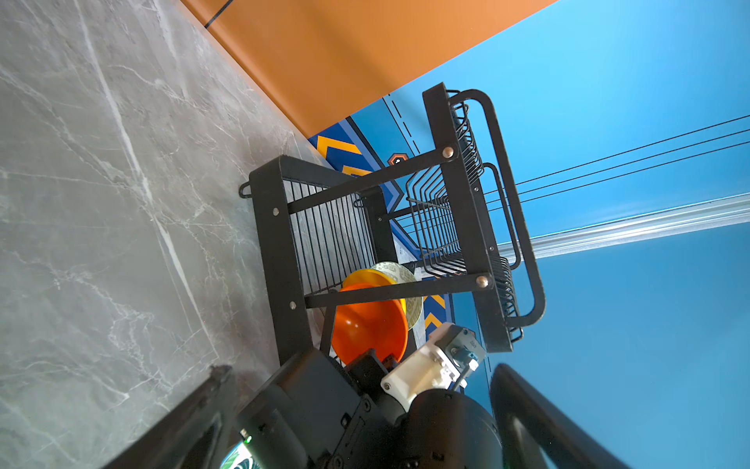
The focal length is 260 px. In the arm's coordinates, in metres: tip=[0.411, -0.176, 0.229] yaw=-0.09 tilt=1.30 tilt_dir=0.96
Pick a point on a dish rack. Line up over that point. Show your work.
Dish rack: pixel (324, 220)
Spot straight below the gripper: (108, 385)
Error right in the picture ≈ 0.202 m
Error up in the picture ≈ 0.234 m
Picture right, in the arm's axes = (cos(yaw), sin(yaw)) = (cos(-0.09), sin(-0.09)) = (0.996, -0.090)
Picture up, in the arm's axes = (-sin(yaw), cos(yaw)) = (0.090, 0.996)
Move = error right × picture right + error up × picture up = 0.202 × (0.996, -0.090) + 0.234 × (0.090, 0.996) = (0.222, 0.215) m
New position = tip + move = (0.411, -0.176) + (0.222, 0.215) = (0.633, 0.039) m
Length of the move = √(0.222² + 0.215²) = 0.309 m
Lined up already (within 0.02 m)? 0.309 ≥ 0.02, so no
